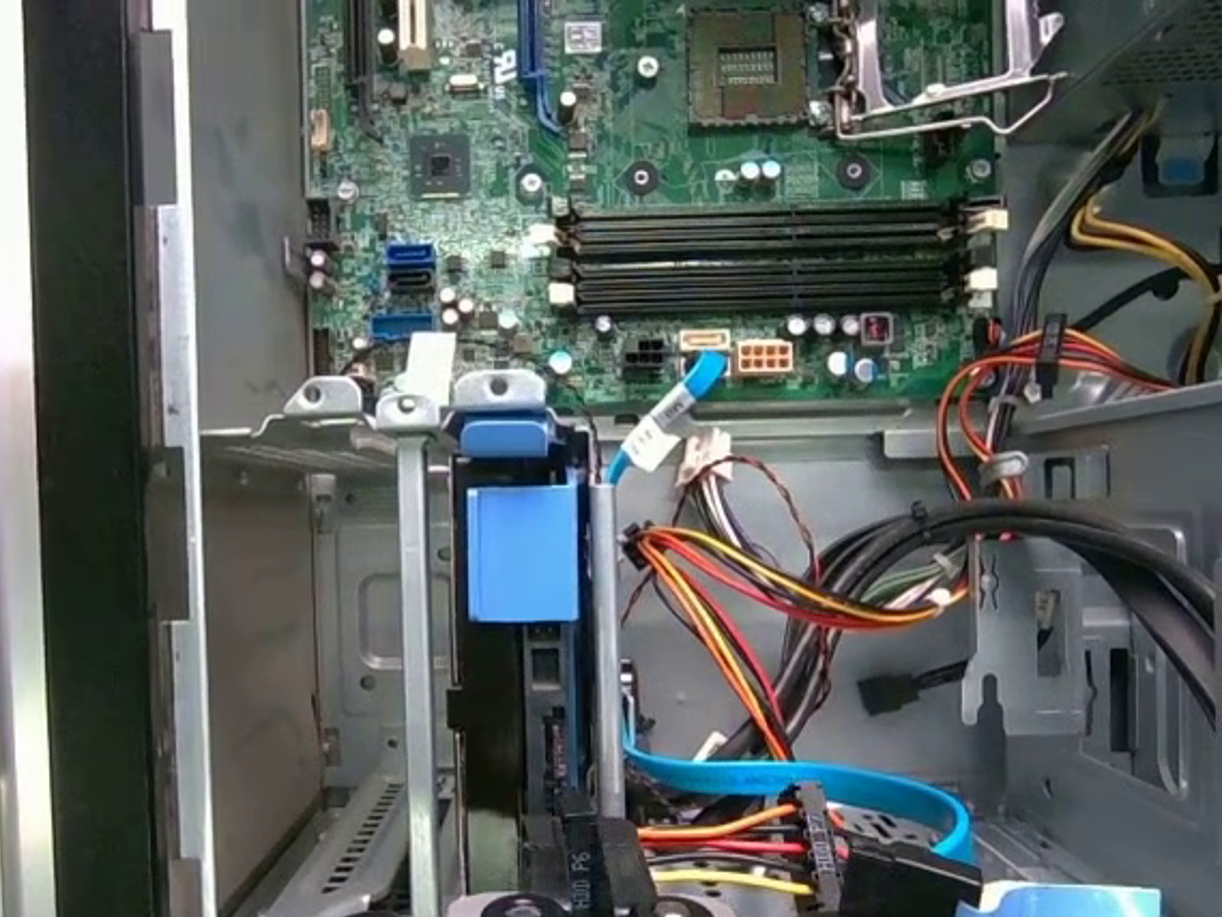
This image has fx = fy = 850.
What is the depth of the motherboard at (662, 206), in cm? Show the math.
Real size ~ 22.9 cm
Opposite edges: (308, 206), (969, 206)
Size in pixels = 969 - 308 = 661 px
Depth = focal length * real size / size in pixels = 850 * 22.9 / 661 = 29.4 cm
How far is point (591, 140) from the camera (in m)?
0.30
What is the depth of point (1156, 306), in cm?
30.7
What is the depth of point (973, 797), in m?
0.32
